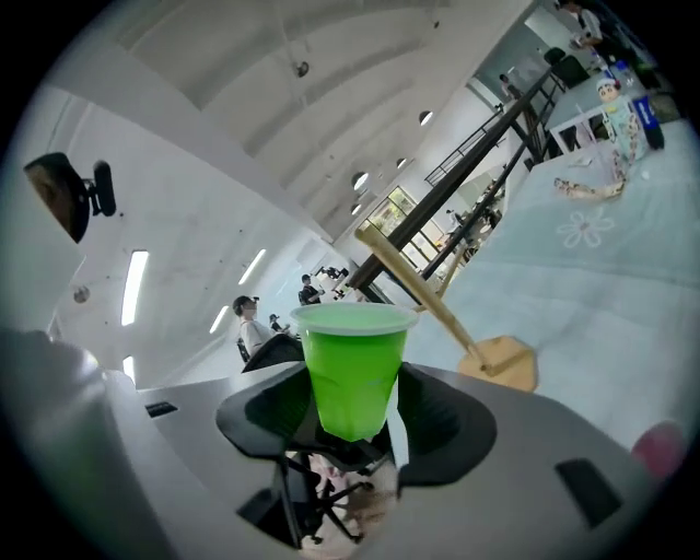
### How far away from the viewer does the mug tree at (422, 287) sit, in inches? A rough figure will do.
7 in

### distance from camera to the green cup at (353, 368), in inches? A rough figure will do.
3 in

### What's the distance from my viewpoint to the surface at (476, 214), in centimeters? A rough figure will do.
71 cm

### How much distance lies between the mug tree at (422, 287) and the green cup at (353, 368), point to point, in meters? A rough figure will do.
0.14 m

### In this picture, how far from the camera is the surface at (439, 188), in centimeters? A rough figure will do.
65 cm

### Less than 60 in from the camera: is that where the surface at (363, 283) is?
yes

